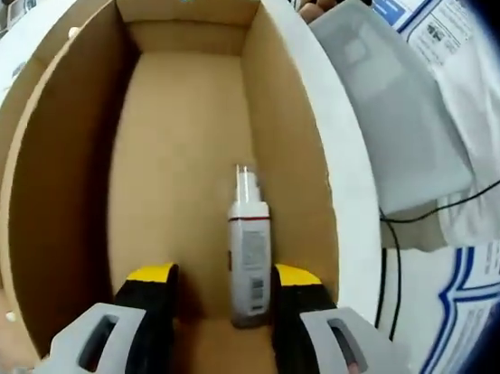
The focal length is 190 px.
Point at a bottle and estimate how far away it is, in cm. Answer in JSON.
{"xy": [249, 247], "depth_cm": 12.0}
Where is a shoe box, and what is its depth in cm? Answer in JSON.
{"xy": [179, 121], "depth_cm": 16.9}
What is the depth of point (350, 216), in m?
0.182
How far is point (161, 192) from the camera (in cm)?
14.9
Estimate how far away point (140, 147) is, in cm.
15.5
